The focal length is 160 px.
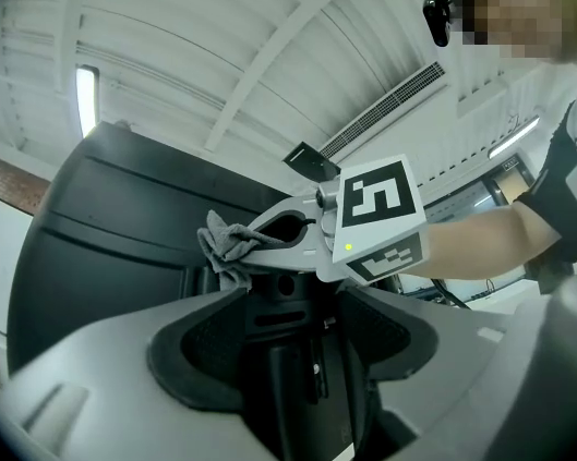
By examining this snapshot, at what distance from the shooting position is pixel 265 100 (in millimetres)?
1186

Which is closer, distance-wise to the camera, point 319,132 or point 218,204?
point 218,204

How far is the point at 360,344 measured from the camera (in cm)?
7.6

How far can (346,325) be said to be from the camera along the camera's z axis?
0.091 meters

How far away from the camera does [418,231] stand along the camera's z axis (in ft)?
0.275

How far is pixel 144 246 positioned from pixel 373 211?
29.4 cm

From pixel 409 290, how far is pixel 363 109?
140.16 inches

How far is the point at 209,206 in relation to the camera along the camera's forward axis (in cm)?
30.4

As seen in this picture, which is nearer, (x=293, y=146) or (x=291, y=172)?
(x=293, y=146)

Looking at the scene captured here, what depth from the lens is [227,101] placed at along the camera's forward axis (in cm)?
105.0

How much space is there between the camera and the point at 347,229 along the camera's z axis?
11.3 centimetres

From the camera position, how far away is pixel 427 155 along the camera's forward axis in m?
1.906

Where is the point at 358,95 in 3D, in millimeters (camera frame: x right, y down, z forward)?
(642, -1239, 1144)

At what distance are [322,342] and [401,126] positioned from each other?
5.762ft

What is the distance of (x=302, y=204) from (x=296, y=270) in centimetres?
7.6

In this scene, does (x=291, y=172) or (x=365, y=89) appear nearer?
(x=365, y=89)

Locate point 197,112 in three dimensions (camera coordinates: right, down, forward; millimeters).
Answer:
(-859, -1063, 1194)
